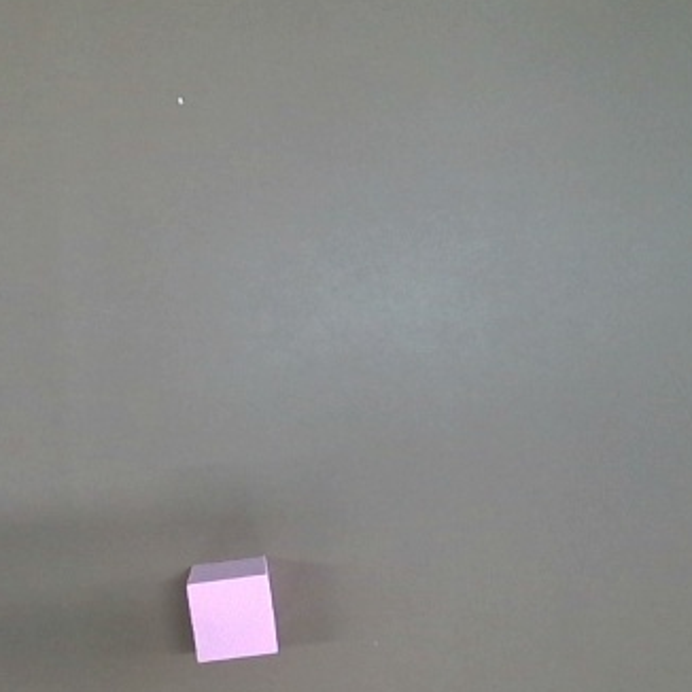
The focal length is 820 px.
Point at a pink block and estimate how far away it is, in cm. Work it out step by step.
Location: (234, 610)
Opposite edges: (189, 616), (273, 604)
Size in the image = sqrt((273 - 189)^2 + (616 - 604)^2) = 85 px
True size: about 6.3 cm
Distance from the camera = focal length * true size / size in the image = 820 * 6.3 / 85 = 60.8 cm
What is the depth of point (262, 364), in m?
0.64
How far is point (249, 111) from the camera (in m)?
0.62
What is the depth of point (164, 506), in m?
0.66
